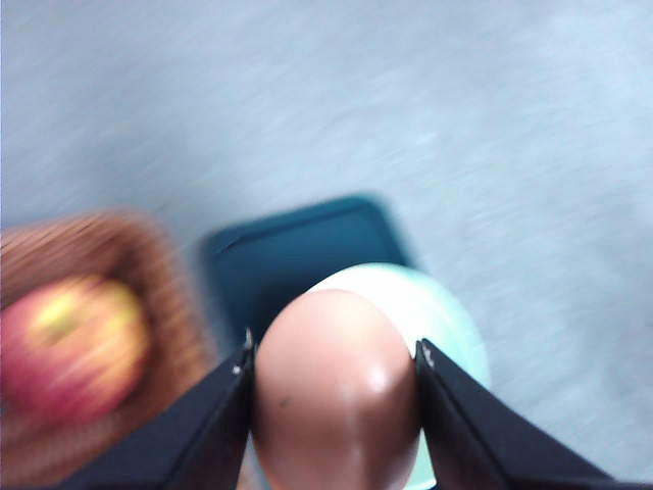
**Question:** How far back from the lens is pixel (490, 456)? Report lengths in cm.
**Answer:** Approx. 7.7 centimetres.

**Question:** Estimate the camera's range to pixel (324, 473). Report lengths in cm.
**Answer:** Approx. 9.4 centimetres.

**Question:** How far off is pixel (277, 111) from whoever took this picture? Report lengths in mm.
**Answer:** Approx. 445 millimetres.

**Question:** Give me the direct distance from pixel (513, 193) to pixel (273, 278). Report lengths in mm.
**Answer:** Approx. 272 millimetres.

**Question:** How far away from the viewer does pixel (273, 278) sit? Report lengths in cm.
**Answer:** Approx. 36.3 centimetres.

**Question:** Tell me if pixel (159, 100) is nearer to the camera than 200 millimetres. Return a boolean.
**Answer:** False

